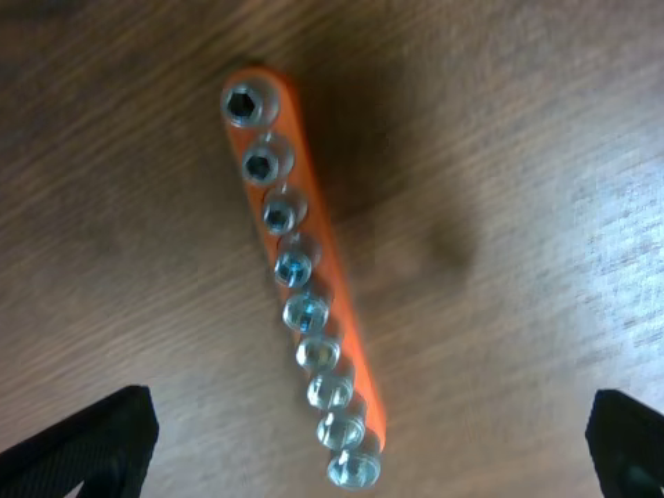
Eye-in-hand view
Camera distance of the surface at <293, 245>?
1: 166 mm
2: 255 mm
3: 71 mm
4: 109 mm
4
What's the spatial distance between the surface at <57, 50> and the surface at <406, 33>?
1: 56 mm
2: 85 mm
2
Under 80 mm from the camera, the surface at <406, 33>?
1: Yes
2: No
2
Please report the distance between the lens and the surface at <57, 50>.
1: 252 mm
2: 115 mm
2
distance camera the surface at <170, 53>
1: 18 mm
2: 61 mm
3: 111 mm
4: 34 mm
3
